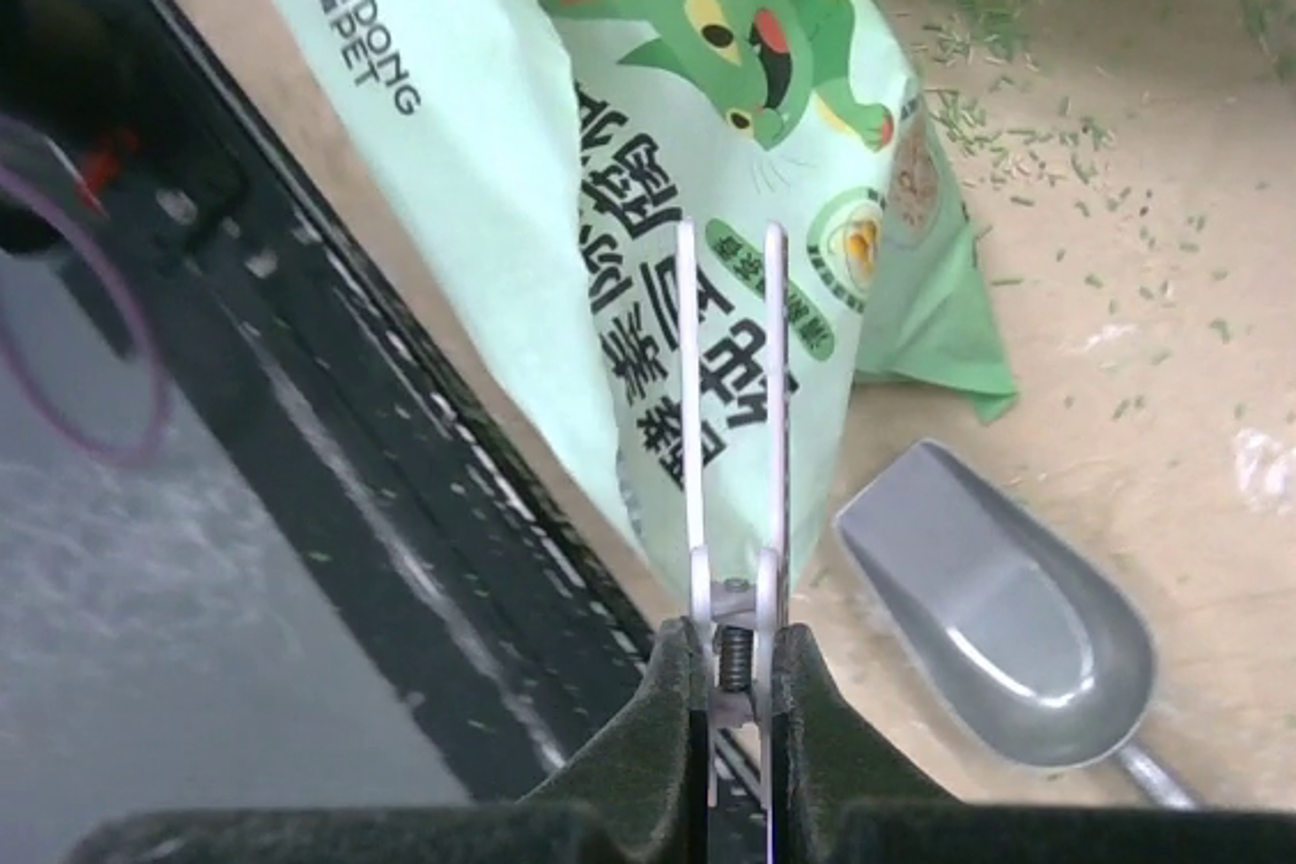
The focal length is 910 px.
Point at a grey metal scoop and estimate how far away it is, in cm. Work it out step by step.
Location: (1019, 630)
Edges: (959, 718), (1102, 575)
Apparent size = sqrt((1102 - 959)**2 + (718 - 575)**2) = 202 px
Real size ~ 7.9 cm
Distance from the camera = focal length * real size / apparent size = 910 * 7.9 / 202 = 35.6 cm
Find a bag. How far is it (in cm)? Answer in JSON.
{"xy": [538, 132], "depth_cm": 21.7}
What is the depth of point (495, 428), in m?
0.429
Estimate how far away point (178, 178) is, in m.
0.448
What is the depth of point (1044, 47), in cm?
36.9
